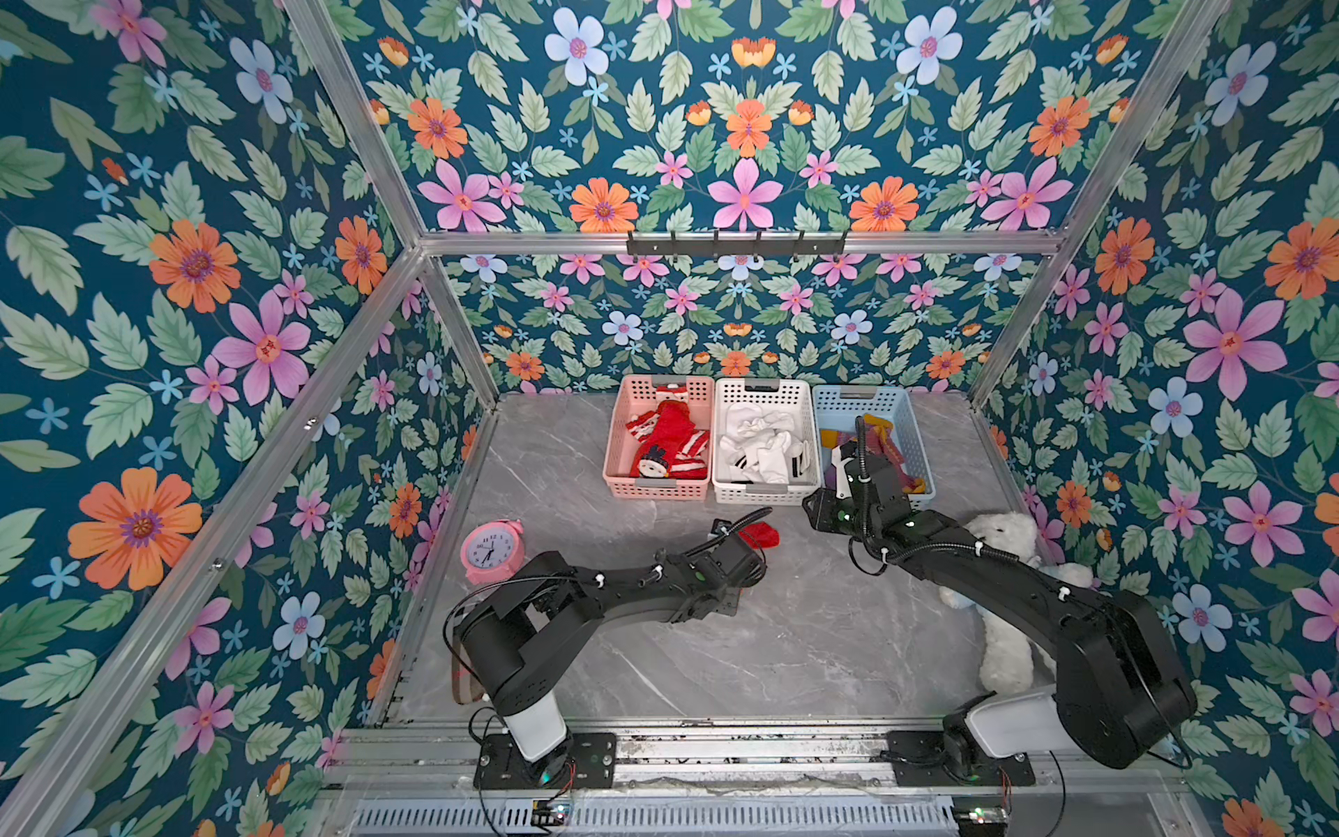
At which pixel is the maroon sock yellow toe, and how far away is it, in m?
(878, 430), 1.072 m
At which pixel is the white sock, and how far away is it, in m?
(761, 445), 1.051 m
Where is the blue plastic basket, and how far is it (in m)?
(893, 432), 1.151 m
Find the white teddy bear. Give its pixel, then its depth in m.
(1010, 657), 0.792 m
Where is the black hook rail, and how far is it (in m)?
(803, 245), 0.919 m
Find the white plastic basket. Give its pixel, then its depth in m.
(765, 433), 1.089 m
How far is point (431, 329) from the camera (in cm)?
103.4
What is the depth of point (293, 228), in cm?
69.4
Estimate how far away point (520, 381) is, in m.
1.24
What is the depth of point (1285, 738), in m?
0.61
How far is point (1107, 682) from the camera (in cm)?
42.7
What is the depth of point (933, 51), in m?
0.73
